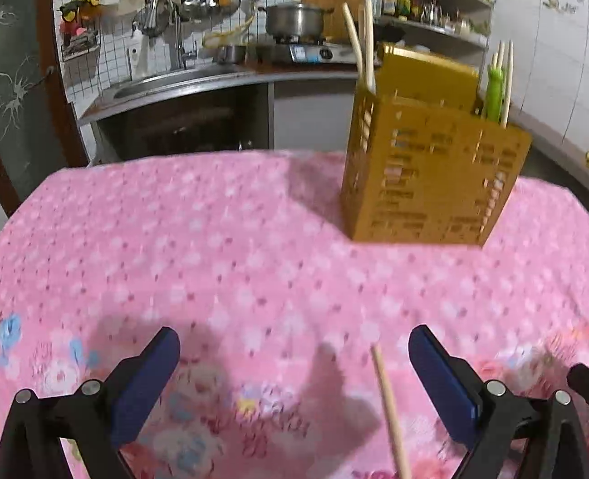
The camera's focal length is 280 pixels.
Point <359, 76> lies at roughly 20.3 centimetres from the camera.
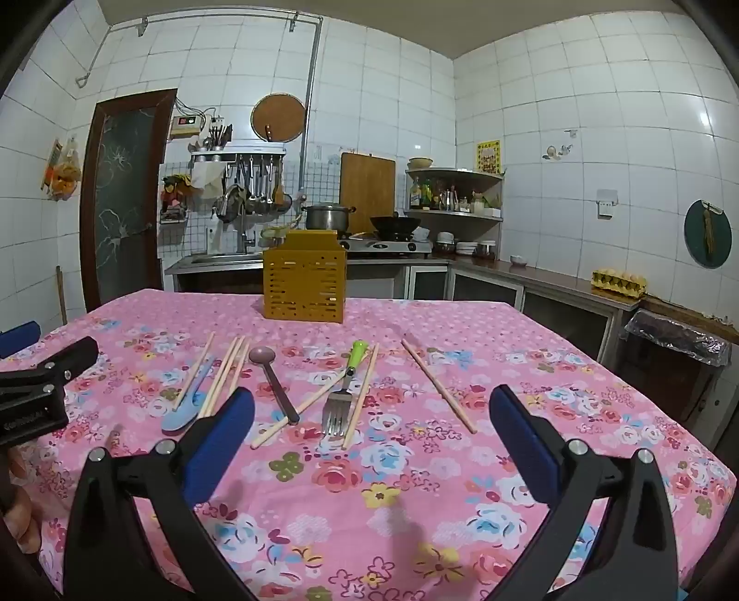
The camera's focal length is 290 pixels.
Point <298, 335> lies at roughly 43.7 centimetres from the camera.
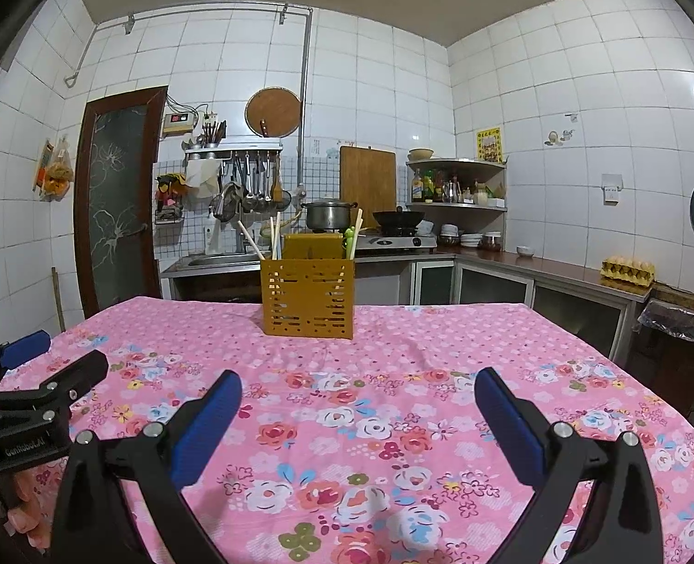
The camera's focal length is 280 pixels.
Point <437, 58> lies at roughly 190.8 centimetres from the camera.
